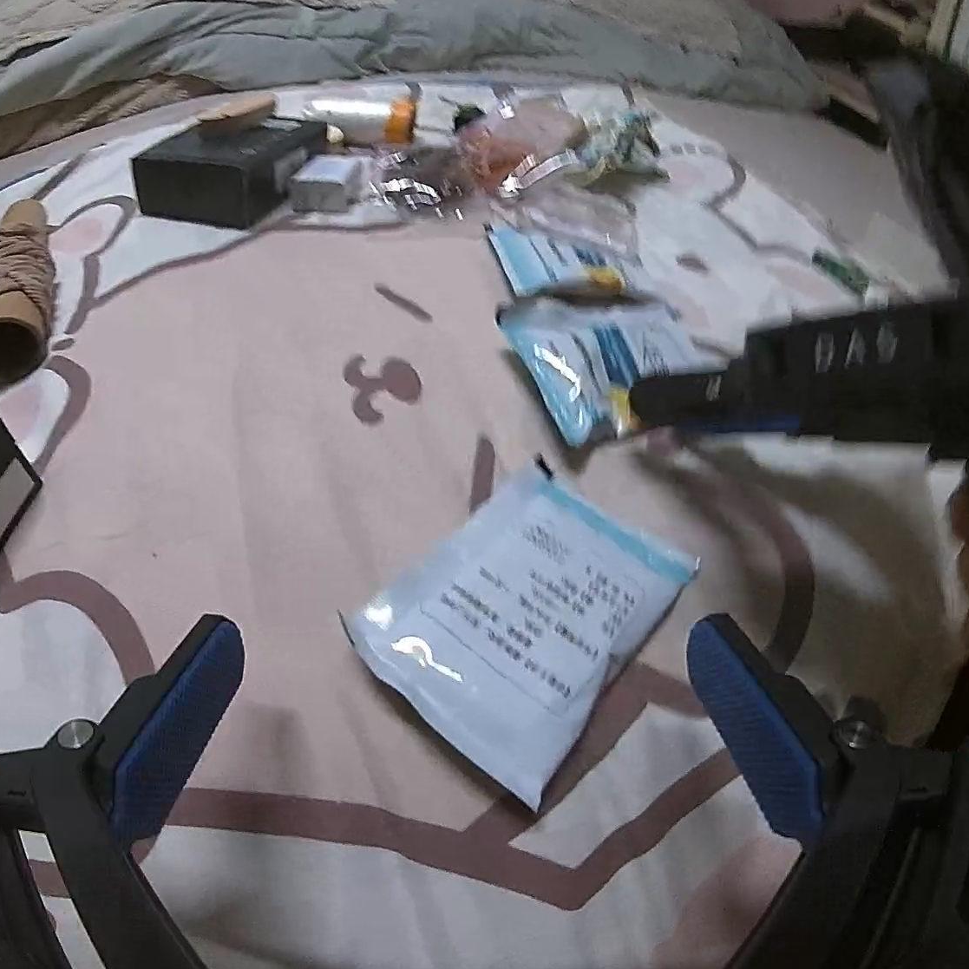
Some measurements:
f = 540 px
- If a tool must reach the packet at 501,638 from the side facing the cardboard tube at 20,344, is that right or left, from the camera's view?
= left
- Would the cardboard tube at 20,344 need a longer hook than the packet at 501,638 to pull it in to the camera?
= yes
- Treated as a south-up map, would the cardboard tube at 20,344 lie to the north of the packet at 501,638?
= no
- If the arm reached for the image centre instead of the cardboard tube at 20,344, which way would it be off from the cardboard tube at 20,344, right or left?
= right
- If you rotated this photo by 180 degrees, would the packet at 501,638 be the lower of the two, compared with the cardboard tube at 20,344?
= no
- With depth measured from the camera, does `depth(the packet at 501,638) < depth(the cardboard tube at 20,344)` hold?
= yes
